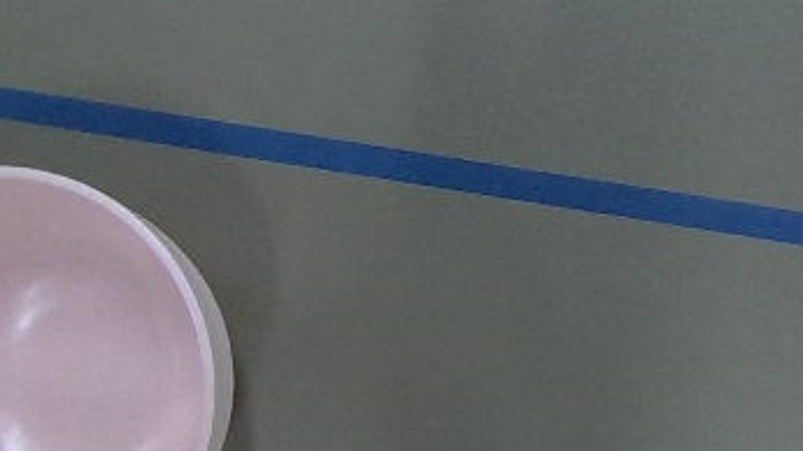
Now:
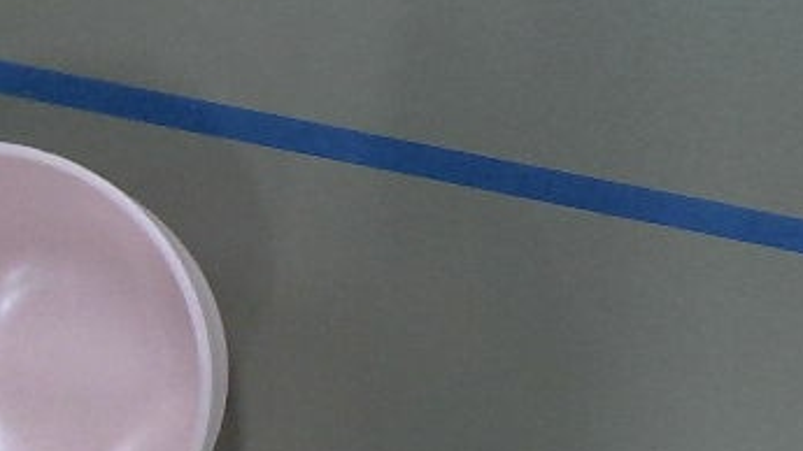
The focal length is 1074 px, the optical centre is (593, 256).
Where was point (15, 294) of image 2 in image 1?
[33, 312]
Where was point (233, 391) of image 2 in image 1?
[243, 396]
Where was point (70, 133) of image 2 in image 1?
[82, 156]
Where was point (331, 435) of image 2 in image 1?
[337, 435]
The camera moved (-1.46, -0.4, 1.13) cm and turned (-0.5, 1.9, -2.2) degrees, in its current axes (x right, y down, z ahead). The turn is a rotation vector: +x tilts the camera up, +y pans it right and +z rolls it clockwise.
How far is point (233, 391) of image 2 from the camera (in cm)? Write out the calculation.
In image 1: (243, 396)
Lens distortion: small
Without the rotation = (243, 396) rotated by (0.5, -1.9, 2.2) degrees = (199, 374)
Parallax in x = 199 - 233 = -34 px
Pixels from centre = 199 - 593 = -394 px
Depth = (focal length * move right - pixels from centre * move ahead) / parallax = (1074 * (-1.46) - (-394) * 1.13) / (-34) = (-1568.04 - (-445.22)) / (-34) = -1122.82 / (-34) = 33.0 cm
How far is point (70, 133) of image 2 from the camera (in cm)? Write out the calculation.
In image 1: (82, 156)
Lens distortion: small
Without the rotation = (82, 156) rotated by (0.5, -1.9, 2.2) degrees = (42, 124)
Parallax in x = 42 - 70 = -28 px
Pixels from centre = 42 - 593 = -551 px
Depth = (focal length * move right - pixels from centre * move ahead) / parallax = (1074 * (-1.46) - (-551) * 1.13) / (-28) = (-1568.04 - (-622.63)) / (-28) = -945.41 / (-28) = 33.8 cm
